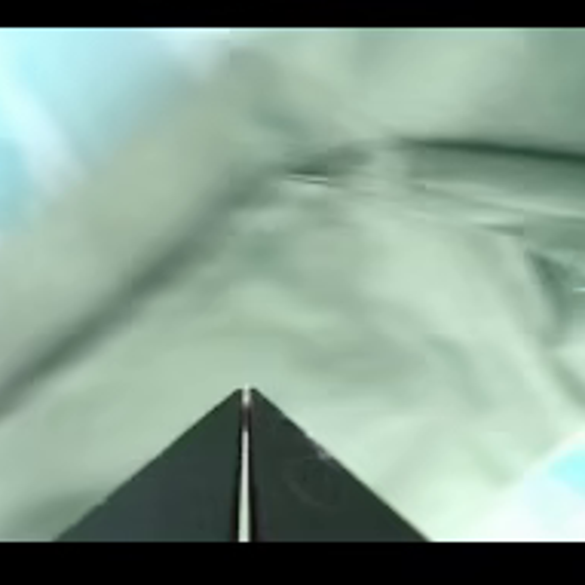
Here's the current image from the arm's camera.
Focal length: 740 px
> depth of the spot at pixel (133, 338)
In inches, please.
10.3
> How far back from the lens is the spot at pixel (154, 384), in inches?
10.5
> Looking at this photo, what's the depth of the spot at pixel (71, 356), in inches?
10.0
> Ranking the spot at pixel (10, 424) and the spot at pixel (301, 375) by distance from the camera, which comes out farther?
spot at pixel (301, 375)
